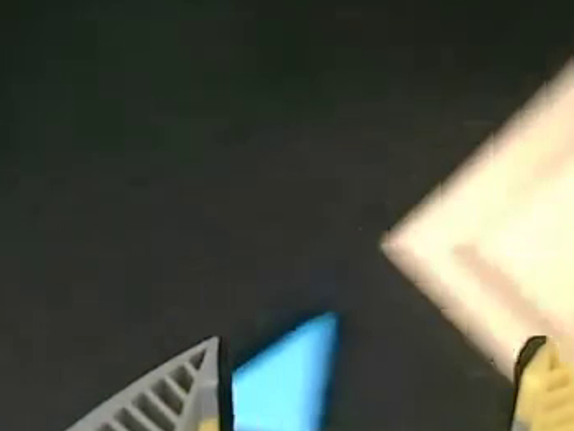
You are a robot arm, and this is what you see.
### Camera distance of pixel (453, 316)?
7.1 inches

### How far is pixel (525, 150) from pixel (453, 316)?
1.7 inches

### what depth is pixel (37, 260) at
7.5 inches

